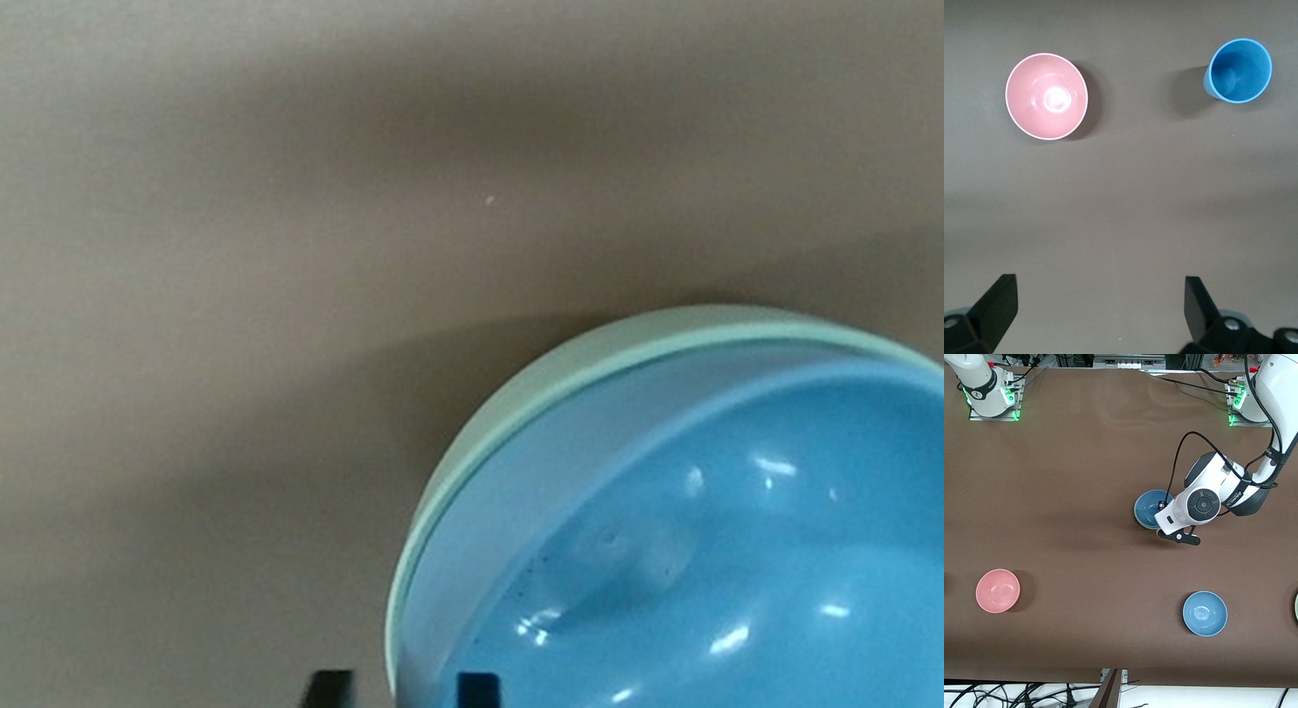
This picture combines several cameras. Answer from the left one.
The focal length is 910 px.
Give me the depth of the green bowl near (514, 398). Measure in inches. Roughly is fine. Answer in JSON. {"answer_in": 8}
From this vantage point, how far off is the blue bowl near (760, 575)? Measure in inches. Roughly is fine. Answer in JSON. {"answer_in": 8}
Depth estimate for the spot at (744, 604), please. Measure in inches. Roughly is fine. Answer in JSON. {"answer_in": 8}
